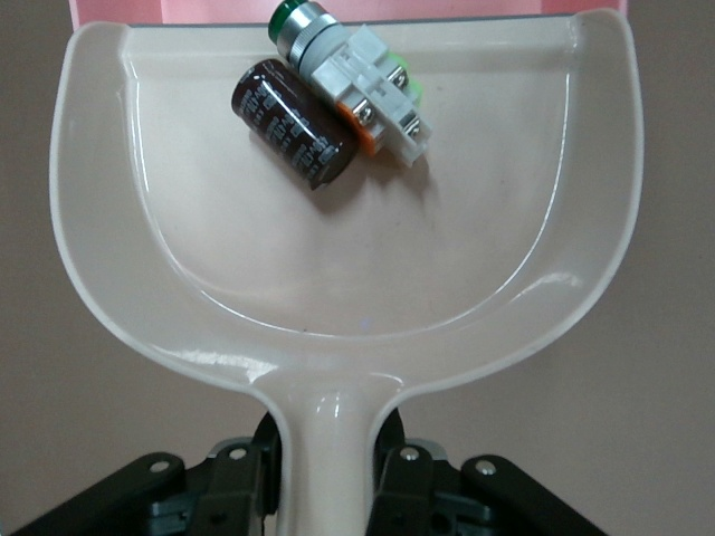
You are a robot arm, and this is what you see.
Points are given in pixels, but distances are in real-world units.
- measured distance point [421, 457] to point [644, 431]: 359 millimetres
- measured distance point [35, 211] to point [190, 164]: 265 millimetres
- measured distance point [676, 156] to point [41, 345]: 563 millimetres
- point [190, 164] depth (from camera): 203 millimetres
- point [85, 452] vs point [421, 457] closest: point [421, 457]
